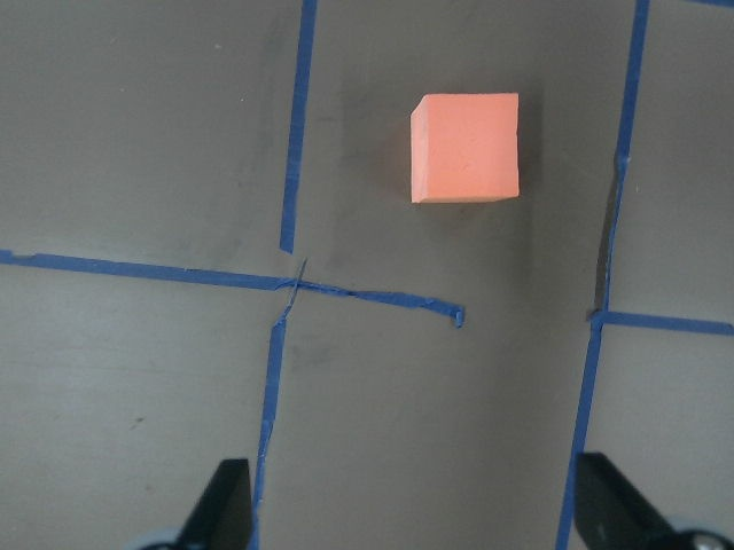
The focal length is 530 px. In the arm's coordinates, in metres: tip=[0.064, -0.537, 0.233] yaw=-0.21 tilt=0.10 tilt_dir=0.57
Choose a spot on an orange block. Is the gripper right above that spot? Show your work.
Orange block: pixel (462, 132)
Where the gripper would land: (367, 343)
Offset right in the image ~ 0.057 m
Offset up in the image ~ 0.139 m
Image right, in the arm's axes = (cos(yaw), sin(yaw)) = (cos(-0.21), sin(-0.21)) = (0.978, -0.208)
Image up, in the arm's axes = (-sin(yaw), cos(yaw)) = (0.208, 0.978)
Move = offset right * image right + offset up * image up = 0.057 * (0.978, -0.208) + 0.139 * (0.208, 0.978) = (0.085, 0.124) m
Target = tip + move = (0.064, -0.537) + (0.085, 0.124) = (0.149, -0.413) m
Length of the move = sqrt(0.085**2 + 0.124**2) = 0.150 m
Lined up (within 0.02 m)? 0.150 >= 0.02, so no
